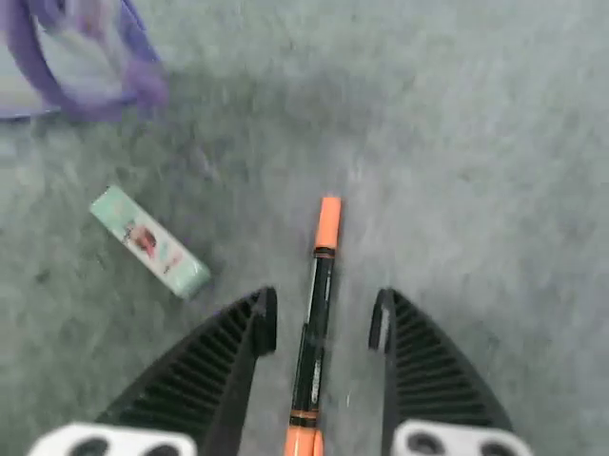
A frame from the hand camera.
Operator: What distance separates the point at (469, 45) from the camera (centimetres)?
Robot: 25.5 centimetres
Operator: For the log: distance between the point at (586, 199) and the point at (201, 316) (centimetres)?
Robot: 19.7 centimetres
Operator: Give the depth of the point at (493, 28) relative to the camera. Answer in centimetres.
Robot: 26.0 centimetres
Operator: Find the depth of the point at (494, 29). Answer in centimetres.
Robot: 25.9 centimetres
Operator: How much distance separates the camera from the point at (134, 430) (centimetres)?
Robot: 7.5 centimetres
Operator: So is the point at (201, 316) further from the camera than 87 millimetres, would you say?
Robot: Yes
